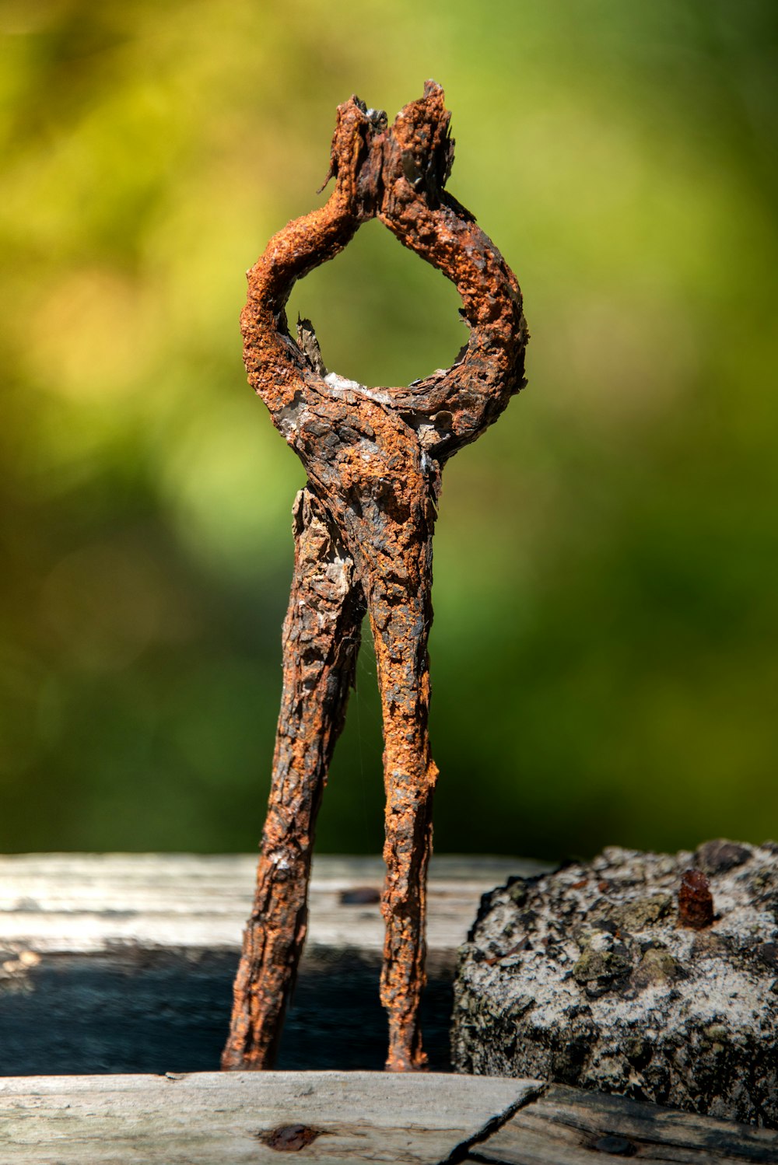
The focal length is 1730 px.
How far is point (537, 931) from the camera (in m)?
0.354
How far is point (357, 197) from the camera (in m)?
0.327
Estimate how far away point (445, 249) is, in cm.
32.6
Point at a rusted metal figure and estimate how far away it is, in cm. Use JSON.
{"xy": [362, 543], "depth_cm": 33.9}
